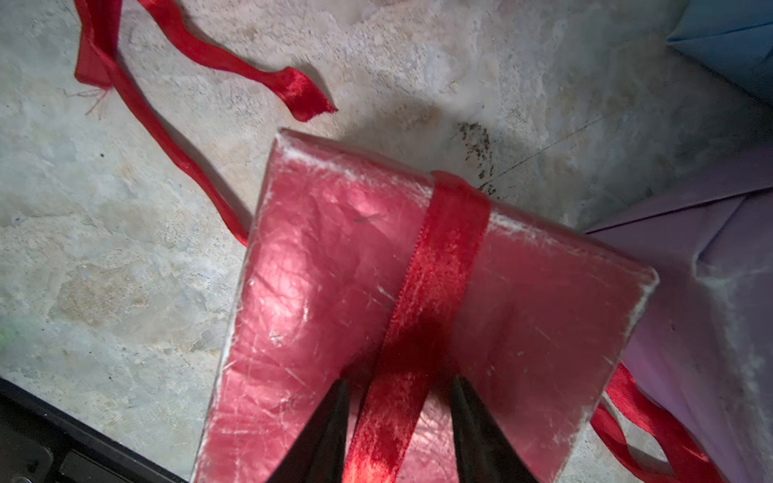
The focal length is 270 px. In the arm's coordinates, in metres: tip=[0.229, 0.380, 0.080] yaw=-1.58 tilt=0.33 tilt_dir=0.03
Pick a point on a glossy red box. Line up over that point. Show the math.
Glossy red box: at (334, 272)
Where the gripper would land: (395, 393)
Offset right in the image ≈ -0.019 m
Offset up in the image ≈ 0.041 m
Image right, in the arm's axes = (cos(yaw), sin(yaw)) = (cos(-1.58), sin(-1.58)) = (-0.009, -1.000)
Image up, in the arm's axes = (-sin(yaw), cos(yaw)) = (1.000, -0.009)
Move = offset right × image right + offset up × image up = -0.019 × (-0.009, -1.000) + 0.041 × (1.000, -0.009) = (0.041, 0.019) m
Target = tip + move = (0.229, 0.380) + (0.041, 0.019) = (0.270, 0.399) m
Distance to move = √(0.041² + 0.019²) = 0.045 m
Lined up before the move (within 0.02 m)? 0.045 ≥ 0.02, so no
